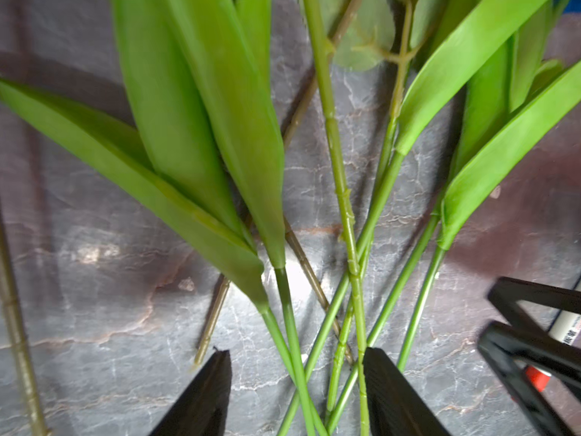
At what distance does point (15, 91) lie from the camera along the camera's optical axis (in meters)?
0.07

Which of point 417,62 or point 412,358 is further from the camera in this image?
point 412,358

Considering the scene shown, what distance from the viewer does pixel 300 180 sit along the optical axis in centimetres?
11.9

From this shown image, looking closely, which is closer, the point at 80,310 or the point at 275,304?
the point at 80,310

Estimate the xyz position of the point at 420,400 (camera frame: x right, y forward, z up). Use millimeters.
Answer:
(35, 68, -46)

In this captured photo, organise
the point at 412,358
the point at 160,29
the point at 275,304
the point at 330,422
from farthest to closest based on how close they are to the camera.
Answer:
the point at 412,358 → the point at 330,422 → the point at 275,304 → the point at 160,29

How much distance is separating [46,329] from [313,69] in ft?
0.48

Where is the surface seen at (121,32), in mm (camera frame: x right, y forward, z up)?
(-40, 61, 41)

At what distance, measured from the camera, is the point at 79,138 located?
73 mm

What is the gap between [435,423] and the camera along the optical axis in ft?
0.20

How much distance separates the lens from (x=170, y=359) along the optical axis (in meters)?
0.12

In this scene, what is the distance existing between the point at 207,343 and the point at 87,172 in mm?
83

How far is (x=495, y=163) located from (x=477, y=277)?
0.10 m

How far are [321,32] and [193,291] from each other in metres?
0.11

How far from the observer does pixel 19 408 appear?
10.9cm

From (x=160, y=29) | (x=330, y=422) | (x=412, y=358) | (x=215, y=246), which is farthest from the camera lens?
(x=412, y=358)

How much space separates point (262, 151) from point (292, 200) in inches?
1.75

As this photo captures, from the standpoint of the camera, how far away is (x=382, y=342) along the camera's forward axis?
0.17 m

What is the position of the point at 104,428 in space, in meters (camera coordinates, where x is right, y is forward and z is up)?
(-0.088, 0.124, -0.093)

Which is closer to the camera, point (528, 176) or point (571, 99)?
point (571, 99)

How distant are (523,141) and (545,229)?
13.2 centimetres

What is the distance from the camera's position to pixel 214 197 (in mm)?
83

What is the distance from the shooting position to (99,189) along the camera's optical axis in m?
0.10
